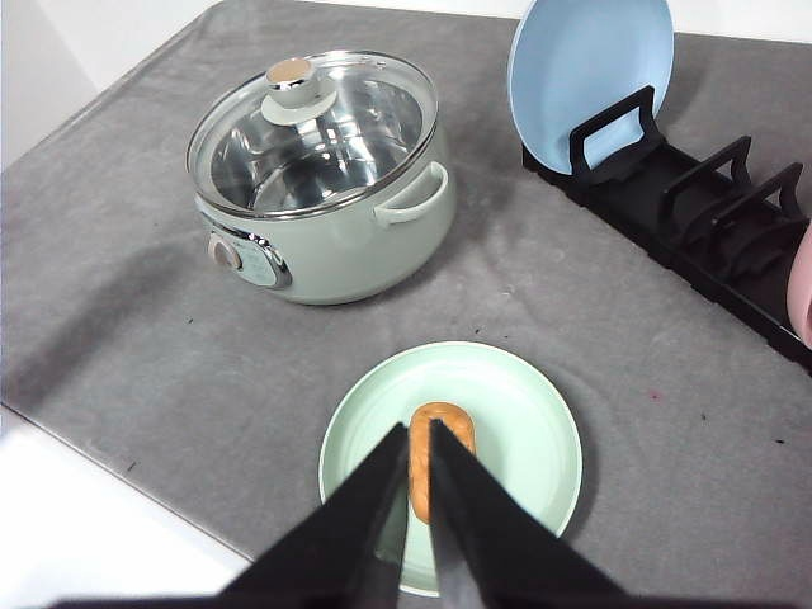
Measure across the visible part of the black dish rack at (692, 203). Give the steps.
Actual span ≈ 12.8 cm
Edges: (664, 265), (748, 150)
Span in the image = √((748 - 664)² + (265 - 150)²) = 142 px
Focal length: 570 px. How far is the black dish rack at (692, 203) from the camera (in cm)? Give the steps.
Depth = focal length × actual span / span in the image = 570 × 12.8 / 142 = 51.4 cm
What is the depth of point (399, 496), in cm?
9.0
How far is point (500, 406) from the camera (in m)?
0.47
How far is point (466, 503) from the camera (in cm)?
8.0
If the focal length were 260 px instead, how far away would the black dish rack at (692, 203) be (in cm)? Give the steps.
Depth = focal length × actual span / span in the image = 260 × 12.8 / 142 = 23.4 cm
